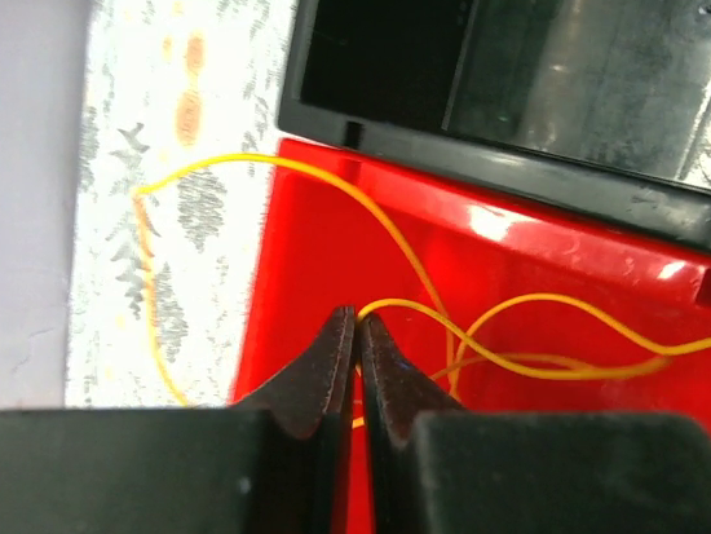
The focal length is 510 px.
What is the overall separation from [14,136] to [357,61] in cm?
40.0

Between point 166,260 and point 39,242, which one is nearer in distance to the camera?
point 166,260

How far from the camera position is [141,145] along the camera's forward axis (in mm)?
382

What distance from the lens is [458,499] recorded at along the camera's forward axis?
0.03 meters

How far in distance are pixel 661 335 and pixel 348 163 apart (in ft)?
0.36

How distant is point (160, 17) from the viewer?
0.35 meters

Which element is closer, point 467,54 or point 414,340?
point 467,54

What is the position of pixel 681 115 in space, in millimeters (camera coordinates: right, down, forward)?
(97, -45, 147)

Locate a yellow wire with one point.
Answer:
(581, 307)

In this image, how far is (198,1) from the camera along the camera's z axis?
0.32 metres

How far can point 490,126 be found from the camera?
0.19 meters

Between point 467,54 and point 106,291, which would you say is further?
point 106,291

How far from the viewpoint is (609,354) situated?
166 millimetres

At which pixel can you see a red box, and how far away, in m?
[503, 269], 0.187 m

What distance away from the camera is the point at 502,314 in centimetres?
19.0

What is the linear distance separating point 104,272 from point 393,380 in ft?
1.38

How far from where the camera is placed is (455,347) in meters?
0.20

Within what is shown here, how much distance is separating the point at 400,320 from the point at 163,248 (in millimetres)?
225

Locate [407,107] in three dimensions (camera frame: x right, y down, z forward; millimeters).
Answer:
(19, -57, 179)
